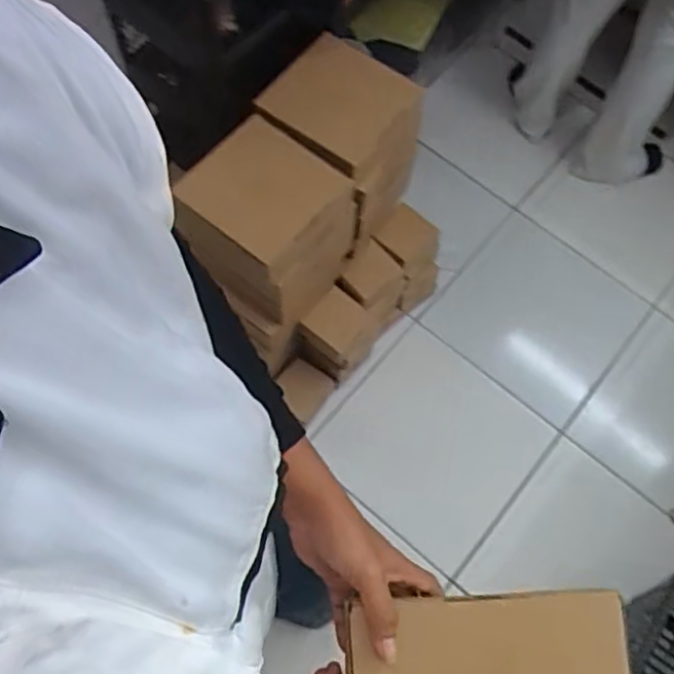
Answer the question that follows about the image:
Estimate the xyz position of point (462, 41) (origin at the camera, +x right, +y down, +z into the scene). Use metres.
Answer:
(0.354, -0.831, 1.919)

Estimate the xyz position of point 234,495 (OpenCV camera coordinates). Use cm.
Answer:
(-4.8, 7.5, 32.1)

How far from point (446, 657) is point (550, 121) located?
1.536 m

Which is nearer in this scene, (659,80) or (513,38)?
(659,80)

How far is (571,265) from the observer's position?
165.4cm

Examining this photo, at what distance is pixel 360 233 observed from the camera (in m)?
1.309

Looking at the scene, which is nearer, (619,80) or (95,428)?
(95,428)

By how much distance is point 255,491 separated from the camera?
33.7 cm

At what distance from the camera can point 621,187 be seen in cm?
170.3

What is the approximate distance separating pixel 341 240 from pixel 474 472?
0.535 meters

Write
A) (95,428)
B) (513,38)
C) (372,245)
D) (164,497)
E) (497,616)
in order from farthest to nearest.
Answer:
(513,38), (372,245), (497,616), (164,497), (95,428)

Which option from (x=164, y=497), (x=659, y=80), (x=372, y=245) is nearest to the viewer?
(x=164, y=497)

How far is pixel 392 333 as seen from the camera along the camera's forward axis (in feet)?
5.070

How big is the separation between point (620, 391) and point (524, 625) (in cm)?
131.0

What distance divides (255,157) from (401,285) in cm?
52.5

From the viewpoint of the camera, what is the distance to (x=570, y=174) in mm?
1730

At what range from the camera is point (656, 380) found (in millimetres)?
1640

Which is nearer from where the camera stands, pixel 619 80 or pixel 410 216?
pixel 410 216

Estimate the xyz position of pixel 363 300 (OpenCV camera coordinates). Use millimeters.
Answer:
(53, -73, 1372)

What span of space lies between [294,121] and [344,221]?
7.58 inches

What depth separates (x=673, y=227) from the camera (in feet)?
5.483

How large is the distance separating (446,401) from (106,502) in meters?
1.255

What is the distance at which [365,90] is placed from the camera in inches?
41.61
